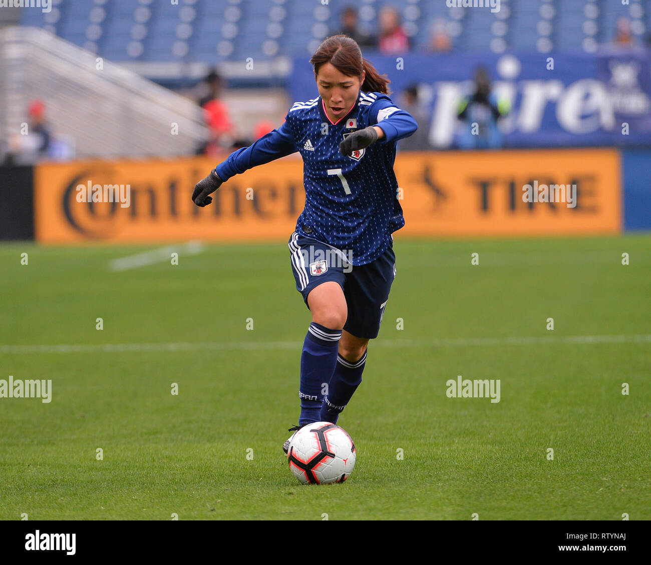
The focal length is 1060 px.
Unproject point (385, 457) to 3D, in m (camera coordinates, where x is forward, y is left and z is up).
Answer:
(4.75, -0.27, -0.79)

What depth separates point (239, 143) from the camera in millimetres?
19281

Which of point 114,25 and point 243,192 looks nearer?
point 243,192

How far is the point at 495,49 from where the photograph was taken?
24.1 metres

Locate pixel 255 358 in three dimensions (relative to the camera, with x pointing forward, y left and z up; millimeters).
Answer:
(7855, 522, -565)

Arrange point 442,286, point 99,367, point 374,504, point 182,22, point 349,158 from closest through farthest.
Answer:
point 374,504 < point 349,158 < point 99,367 < point 442,286 < point 182,22

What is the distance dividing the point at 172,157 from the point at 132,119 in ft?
7.65

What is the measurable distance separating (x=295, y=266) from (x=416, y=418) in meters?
1.35

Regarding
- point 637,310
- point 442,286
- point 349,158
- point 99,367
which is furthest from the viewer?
point 442,286

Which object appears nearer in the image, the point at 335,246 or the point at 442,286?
the point at 335,246

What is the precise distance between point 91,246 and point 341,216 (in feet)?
45.4

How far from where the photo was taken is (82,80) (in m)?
22.0

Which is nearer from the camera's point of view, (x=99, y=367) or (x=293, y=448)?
(x=293, y=448)

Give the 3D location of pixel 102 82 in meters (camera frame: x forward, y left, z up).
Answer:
(22.05, 4.63, 4.16)

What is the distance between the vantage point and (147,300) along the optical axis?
447 inches

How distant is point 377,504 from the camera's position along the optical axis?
12.7 ft

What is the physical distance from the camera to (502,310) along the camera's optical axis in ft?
32.8

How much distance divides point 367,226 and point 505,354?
324 cm

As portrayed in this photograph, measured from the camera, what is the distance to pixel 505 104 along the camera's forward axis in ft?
66.2

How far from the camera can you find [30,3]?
21797 millimetres

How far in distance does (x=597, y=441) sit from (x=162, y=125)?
1774 centimetres

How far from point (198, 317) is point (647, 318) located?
4.12m

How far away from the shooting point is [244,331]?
9.20m
